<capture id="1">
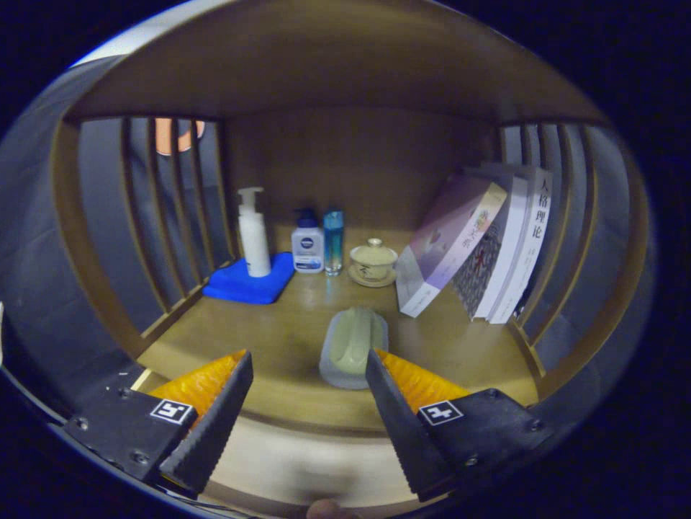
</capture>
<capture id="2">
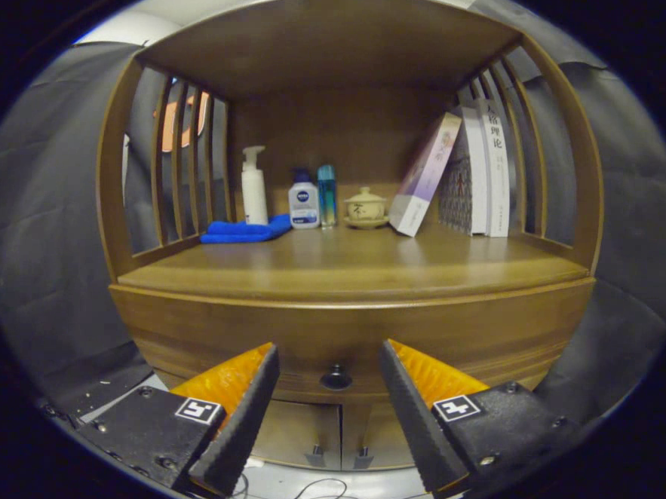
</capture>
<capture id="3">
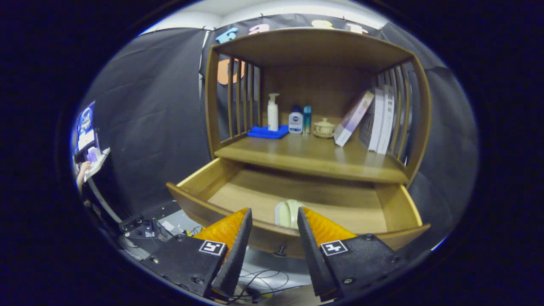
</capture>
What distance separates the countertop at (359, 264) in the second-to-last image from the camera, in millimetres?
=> The countertop at (359, 264) in the second-to-last image sits 242 millimeters from the camera.
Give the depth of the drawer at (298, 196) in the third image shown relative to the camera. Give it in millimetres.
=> Seen from the camera, the drawer at (298, 196) in the third image shown lies at a depth of 361 millimeters.
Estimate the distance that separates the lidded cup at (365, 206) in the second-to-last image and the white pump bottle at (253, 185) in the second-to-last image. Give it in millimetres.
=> The distance from the lidded cup at (365, 206) in the second-to-last image to the white pump bottle at (253, 185) in the second-to-last image is 217 millimeters.
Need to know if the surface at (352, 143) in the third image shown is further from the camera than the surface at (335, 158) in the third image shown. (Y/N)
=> Y
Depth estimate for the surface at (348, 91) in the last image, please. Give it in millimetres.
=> Relative to the camera, the surface at (348, 91) in the last image sits at a depth of 455 millimeters.
